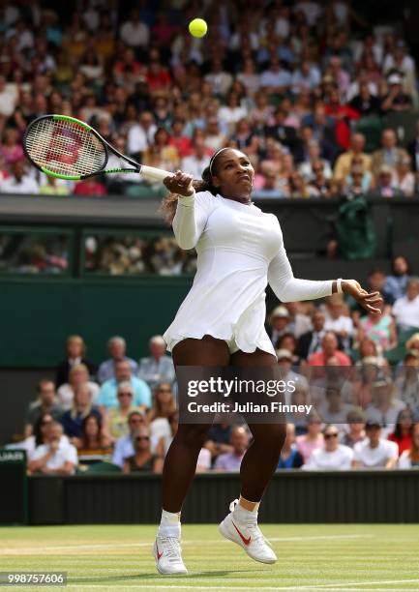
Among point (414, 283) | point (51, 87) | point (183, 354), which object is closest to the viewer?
point (183, 354)

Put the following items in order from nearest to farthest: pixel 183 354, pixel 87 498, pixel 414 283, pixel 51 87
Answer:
pixel 183 354 < pixel 87 498 < pixel 414 283 < pixel 51 87

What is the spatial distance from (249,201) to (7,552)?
9.39ft

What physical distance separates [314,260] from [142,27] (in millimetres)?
5920

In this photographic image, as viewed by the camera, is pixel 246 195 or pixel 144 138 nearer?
pixel 246 195

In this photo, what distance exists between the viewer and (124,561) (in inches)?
295

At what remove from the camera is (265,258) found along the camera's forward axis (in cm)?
682

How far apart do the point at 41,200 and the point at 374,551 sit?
997cm

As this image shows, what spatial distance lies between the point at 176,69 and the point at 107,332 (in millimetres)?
4660

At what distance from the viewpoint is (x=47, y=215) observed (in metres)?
17.3

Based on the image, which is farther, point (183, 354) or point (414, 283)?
point (414, 283)

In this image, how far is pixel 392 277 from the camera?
54.2ft

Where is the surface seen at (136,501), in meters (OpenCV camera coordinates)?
(-0.67, 1.91, 13.08)

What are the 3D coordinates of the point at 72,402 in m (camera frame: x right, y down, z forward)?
(-1.42, 1.11, 14.58)

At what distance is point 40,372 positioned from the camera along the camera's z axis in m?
17.4

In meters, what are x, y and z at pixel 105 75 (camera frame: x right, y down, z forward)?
(-1.48, -3.14, 20.12)

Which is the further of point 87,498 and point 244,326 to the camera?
point 87,498

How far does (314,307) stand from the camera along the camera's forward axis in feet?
53.9

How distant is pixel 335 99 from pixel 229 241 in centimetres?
1343

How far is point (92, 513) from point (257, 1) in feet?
38.1

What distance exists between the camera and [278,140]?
61.2 feet

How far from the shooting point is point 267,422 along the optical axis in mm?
6625

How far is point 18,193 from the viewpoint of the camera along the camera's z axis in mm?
17219
